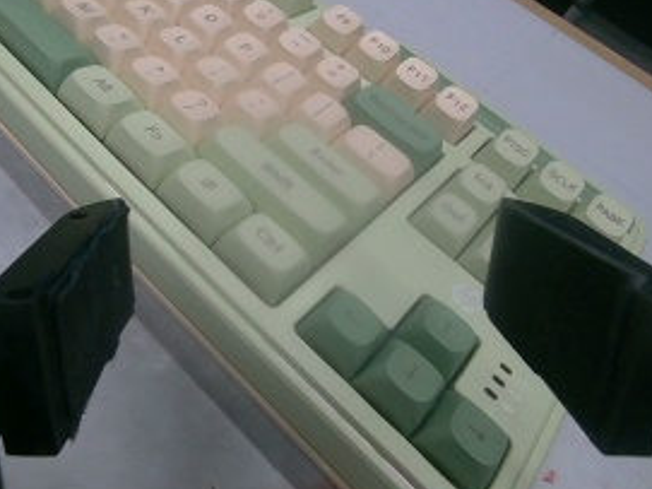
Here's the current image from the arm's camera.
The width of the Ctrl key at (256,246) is two centimetres.
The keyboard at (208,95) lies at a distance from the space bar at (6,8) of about seven centimetres.
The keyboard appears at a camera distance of seventeen centimetres.
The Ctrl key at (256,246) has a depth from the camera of fourteen centimetres.
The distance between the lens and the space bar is seventeen centimetres.
